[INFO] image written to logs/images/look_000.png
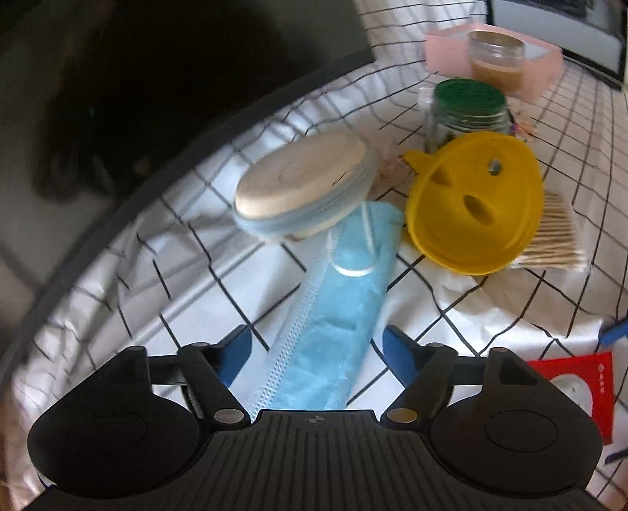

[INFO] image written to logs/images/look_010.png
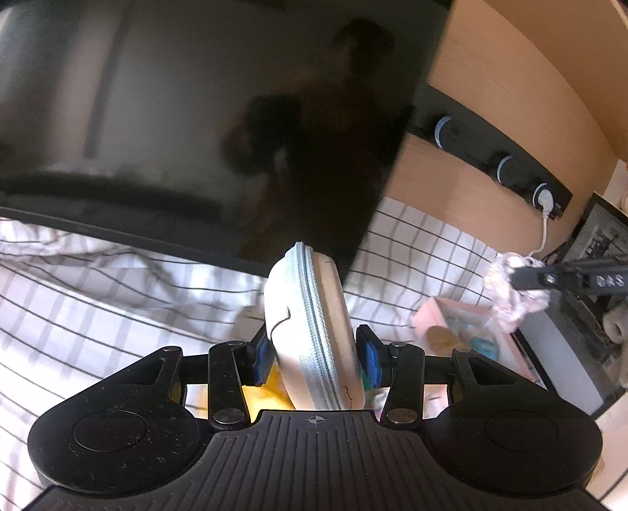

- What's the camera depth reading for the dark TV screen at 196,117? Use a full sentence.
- The dark TV screen at 196,117 sits 24.8 centimeters from the camera.
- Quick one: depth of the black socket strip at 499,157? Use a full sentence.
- The black socket strip at 499,157 sits 40.7 centimeters from the camera.
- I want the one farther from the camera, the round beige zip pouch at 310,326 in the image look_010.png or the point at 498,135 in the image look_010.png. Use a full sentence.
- Looking at the round beige zip pouch at 310,326 in the image look_010.png and the point at 498,135 in the image look_010.png, the one further back is the point at 498,135 in the image look_010.png.
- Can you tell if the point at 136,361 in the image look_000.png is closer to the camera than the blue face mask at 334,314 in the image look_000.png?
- Yes.
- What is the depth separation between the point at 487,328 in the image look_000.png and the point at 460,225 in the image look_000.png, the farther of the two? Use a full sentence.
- The depth of the point at 460,225 in the image look_000.png exceeds that of the point at 487,328 in the image look_000.png by 2.4 centimeters.
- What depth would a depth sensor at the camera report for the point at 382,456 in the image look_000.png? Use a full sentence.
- The point at 382,456 in the image look_000.png lies at roughly 4.8 centimeters from the camera.
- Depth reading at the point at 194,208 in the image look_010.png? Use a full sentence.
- The distance between the lens and the point at 194,208 in the image look_010.png is 29.6 centimeters.
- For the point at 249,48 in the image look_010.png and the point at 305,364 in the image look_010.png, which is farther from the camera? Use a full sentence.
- Between the point at 249,48 in the image look_010.png and the point at 305,364 in the image look_010.png, the greater distance from the camera belongs to the point at 249,48 in the image look_010.png.
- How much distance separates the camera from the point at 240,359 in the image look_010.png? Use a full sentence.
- From where the picture was taken, the point at 240,359 in the image look_010.png is about 9.9 centimeters away.
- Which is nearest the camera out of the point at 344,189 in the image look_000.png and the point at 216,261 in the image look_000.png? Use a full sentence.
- The point at 344,189 in the image look_000.png and the point at 216,261 in the image look_000.png differ in depth, and the closer of them is the point at 344,189 in the image look_000.png.
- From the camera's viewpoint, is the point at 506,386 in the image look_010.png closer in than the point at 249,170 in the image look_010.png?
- Yes.
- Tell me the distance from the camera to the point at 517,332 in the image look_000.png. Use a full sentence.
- The image puts the point at 517,332 in the image look_000.png at a depth of 14.9 centimeters.
